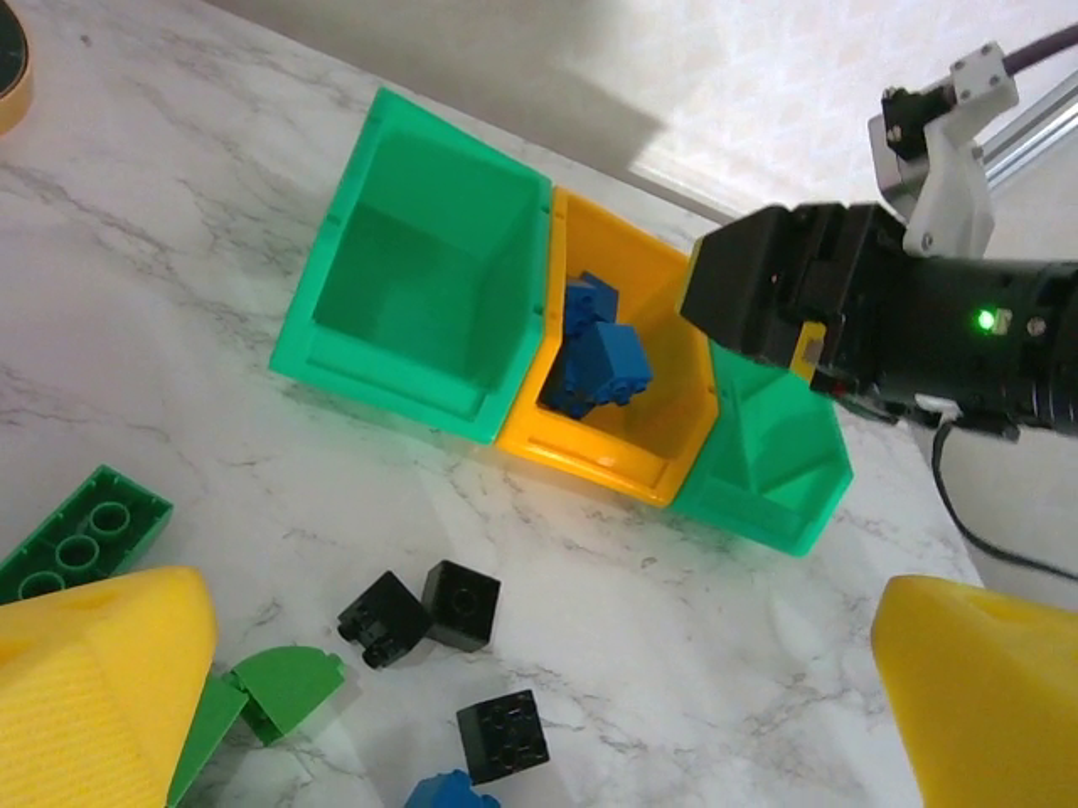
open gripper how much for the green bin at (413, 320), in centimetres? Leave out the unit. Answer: 11.8
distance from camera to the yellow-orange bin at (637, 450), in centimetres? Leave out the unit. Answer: 38.6
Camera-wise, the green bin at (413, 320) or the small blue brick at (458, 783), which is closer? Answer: small blue brick
